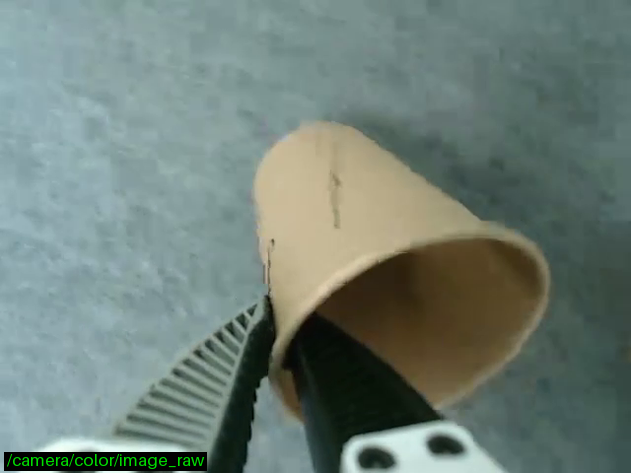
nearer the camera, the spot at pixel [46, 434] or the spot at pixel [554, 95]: spot at pixel [554, 95]
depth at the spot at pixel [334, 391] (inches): 3.5
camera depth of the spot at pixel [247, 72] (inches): 6.7
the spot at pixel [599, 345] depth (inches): 7.0
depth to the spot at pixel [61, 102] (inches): 6.8
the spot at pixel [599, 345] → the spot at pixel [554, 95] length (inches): 3.9
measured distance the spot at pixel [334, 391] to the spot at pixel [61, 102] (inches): 6.1
